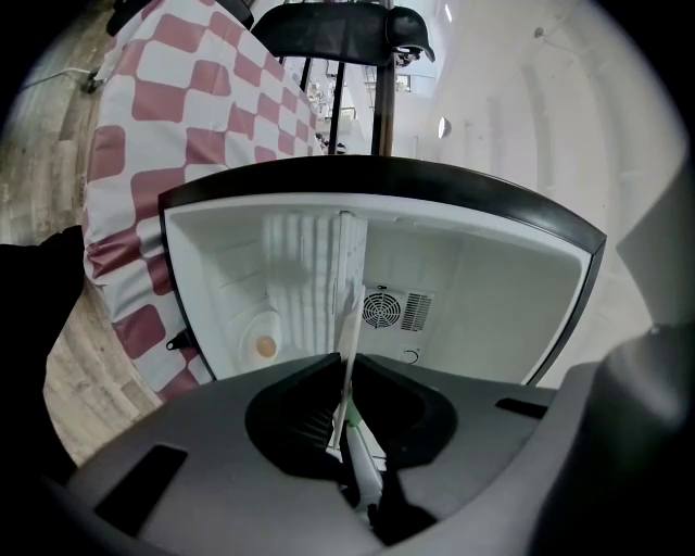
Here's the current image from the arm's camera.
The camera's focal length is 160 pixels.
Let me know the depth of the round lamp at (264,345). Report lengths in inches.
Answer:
Roughly 12.0 inches.
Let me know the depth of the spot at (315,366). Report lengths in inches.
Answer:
Roughly 3.2 inches.
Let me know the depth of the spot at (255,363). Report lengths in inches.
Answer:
Roughly 11.9 inches.
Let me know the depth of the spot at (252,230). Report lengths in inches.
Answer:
Roughly 10.5 inches.
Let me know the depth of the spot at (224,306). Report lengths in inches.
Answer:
Roughly 8.9 inches.
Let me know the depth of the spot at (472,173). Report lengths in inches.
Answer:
Roughly 2.5 inches.
